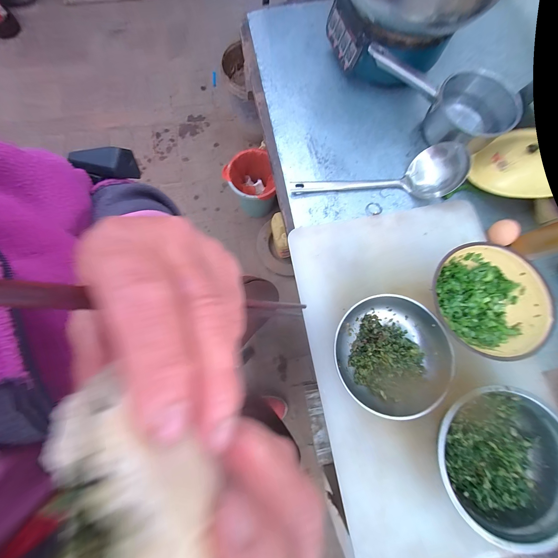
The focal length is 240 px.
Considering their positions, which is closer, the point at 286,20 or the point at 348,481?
the point at 348,481

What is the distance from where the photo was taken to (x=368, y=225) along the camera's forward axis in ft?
1.61

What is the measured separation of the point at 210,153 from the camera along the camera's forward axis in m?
1.31

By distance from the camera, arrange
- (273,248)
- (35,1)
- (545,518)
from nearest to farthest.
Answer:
(545,518)
(273,248)
(35,1)

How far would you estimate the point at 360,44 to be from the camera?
51.5cm

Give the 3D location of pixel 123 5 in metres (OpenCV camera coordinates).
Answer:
(-0.941, -1.656, 1.442)

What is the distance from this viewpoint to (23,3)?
1.46 m

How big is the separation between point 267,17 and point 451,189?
65.7 centimetres

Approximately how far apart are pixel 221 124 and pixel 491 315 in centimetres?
145.0

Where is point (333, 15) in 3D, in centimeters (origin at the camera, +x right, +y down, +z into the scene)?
(12.6, -60.9, 55.1)

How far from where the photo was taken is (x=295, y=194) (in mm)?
520

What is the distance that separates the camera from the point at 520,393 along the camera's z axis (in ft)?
1.23

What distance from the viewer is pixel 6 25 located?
4.432ft

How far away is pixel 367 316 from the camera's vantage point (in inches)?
16.91

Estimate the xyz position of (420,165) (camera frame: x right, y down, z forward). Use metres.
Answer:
(0.305, -0.246, 0.514)

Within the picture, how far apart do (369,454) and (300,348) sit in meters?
0.66

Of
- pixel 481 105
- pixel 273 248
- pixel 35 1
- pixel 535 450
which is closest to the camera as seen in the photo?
pixel 535 450

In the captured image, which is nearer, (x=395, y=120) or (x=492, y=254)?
(x=492, y=254)

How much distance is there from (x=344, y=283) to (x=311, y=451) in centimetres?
95.9

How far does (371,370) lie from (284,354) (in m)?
0.73

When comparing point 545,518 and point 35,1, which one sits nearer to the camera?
point 545,518

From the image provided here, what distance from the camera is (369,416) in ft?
1.41

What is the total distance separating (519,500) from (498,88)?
0.74 metres
